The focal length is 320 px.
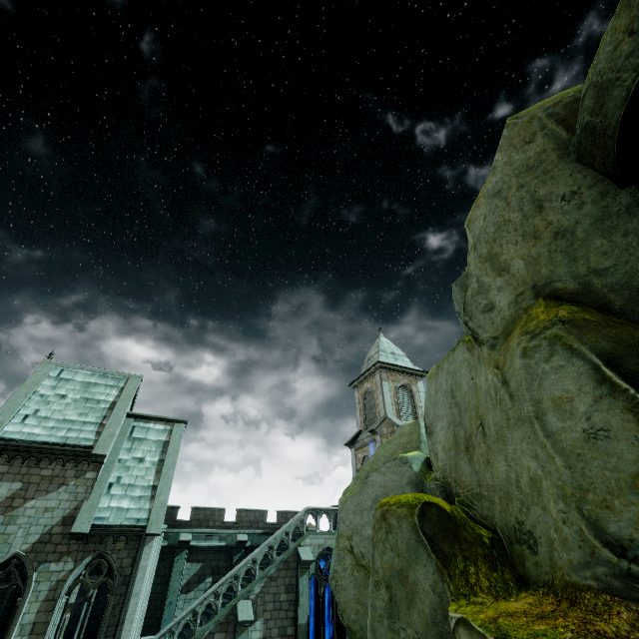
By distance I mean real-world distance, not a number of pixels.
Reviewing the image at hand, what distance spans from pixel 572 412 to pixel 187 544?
863 inches

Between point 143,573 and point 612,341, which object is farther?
point 143,573

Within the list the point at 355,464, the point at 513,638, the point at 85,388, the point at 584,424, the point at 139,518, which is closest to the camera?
the point at 513,638

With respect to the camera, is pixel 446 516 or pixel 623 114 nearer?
pixel 623 114

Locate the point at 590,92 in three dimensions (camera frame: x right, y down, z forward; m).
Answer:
(2.61, -2.19, 3.08)

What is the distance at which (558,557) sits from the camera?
255cm

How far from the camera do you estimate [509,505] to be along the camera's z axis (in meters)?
3.30

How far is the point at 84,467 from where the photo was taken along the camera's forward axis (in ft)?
53.0

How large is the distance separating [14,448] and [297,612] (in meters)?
16.3

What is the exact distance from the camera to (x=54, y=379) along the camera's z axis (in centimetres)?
1884

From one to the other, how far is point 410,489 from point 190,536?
1528 cm

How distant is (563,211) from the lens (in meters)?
3.69

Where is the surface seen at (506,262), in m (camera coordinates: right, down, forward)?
(2.55, -0.78, 4.34)

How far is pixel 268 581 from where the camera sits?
17.2 meters

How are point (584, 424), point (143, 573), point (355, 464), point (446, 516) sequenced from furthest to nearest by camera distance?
1. point (355, 464)
2. point (143, 573)
3. point (446, 516)
4. point (584, 424)

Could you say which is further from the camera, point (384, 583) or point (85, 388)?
point (85, 388)

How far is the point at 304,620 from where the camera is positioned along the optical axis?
16562mm

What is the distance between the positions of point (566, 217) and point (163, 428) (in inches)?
887

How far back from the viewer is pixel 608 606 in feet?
6.69

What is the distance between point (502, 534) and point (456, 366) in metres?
2.42

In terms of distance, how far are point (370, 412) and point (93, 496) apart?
827 inches

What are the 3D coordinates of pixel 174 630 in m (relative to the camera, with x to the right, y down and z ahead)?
(-6.69, 14.32, 14.71)

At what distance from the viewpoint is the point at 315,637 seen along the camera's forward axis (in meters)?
21.2
